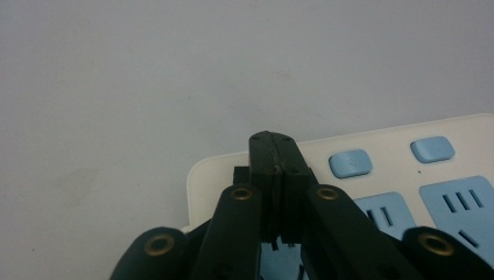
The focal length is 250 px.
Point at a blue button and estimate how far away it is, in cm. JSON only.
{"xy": [351, 165], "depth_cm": 11.3}
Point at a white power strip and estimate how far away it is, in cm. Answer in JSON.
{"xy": [399, 175], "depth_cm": 11.3}
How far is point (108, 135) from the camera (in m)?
0.153
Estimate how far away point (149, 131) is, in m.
0.155
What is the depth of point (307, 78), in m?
0.178
